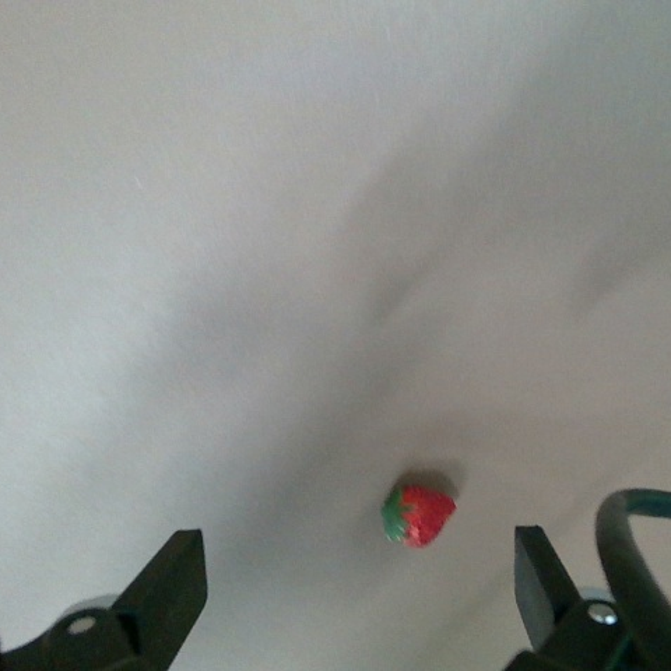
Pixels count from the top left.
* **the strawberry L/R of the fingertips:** Right
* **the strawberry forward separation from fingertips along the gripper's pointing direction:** 11 cm
